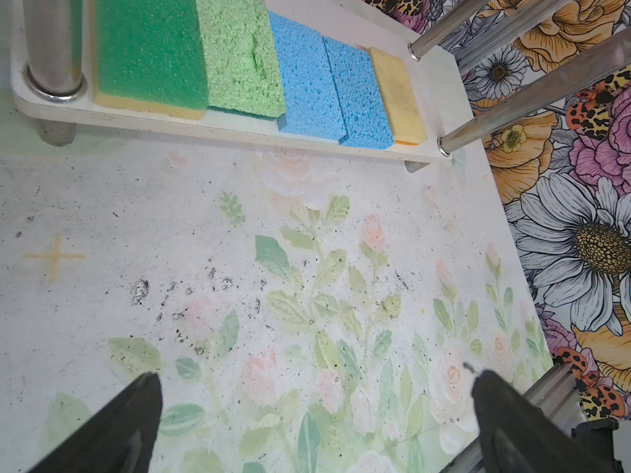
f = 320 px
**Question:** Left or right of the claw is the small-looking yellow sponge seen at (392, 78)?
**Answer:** right

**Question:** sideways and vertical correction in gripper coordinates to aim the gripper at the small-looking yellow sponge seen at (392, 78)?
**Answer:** right by 0.100 m, up by 0.043 m

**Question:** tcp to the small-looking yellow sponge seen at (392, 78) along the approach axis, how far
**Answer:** roughly 0.378 m

